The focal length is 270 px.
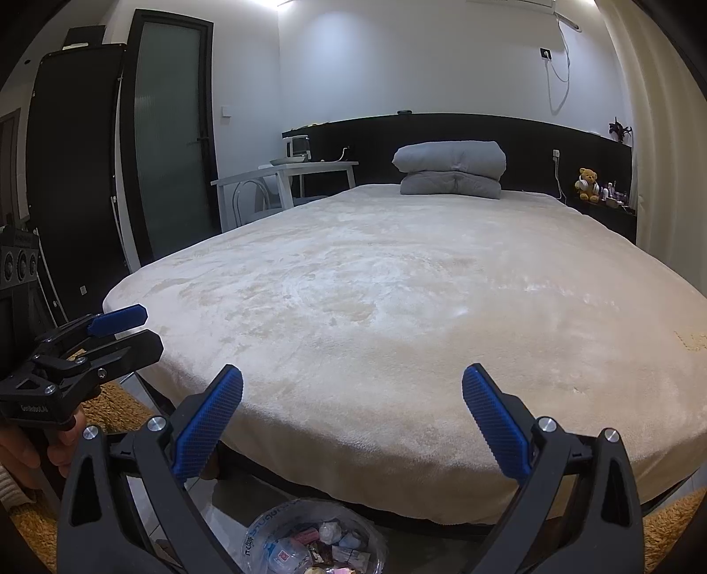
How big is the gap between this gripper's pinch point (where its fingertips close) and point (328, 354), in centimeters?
15.0

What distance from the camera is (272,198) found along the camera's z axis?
1972 millimetres

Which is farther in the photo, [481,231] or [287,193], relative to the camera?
[287,193]

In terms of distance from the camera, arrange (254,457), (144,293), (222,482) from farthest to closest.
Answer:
(222,482)
(144,293)
(254,457)

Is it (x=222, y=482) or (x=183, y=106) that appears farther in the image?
(x=183, y=106)

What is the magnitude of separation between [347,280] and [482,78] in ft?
6.94

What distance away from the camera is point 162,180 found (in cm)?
121.6

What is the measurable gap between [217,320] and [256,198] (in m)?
1.73

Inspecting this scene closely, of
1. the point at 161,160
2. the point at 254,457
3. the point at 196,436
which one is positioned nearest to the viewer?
the point at 196,436

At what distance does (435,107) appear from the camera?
1.63 m

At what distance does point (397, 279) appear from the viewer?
39.7 centimetres

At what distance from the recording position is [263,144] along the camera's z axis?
6.363 ft

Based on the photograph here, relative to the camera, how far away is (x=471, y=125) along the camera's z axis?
156.3 centimetres

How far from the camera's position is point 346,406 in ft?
0.74

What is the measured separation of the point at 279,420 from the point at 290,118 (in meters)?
2.57

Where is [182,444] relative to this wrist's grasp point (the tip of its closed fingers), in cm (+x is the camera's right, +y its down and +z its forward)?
(-5.3, 1.1, -6.6)

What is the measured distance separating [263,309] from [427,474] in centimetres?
28.1

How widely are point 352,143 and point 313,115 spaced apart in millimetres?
486

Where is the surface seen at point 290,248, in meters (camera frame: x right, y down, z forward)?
(-0.130, -0.098, 0.588)

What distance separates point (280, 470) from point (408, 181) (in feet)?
5.35

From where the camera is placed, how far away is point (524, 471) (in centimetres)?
5.1

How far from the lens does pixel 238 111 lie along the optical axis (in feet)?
5.25

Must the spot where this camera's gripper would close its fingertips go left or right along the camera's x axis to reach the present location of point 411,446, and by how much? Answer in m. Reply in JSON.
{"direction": "right", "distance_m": 0.049}

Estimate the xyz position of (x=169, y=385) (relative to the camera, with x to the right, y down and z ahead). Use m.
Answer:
(-0.275, 0.141, 0.329)

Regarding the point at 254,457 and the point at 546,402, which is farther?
the point at 254,457

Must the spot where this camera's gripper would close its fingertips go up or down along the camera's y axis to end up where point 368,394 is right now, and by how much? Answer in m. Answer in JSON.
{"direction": "down", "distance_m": 0.054}

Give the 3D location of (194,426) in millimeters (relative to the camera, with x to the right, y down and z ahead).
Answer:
(-52, 45, 72)
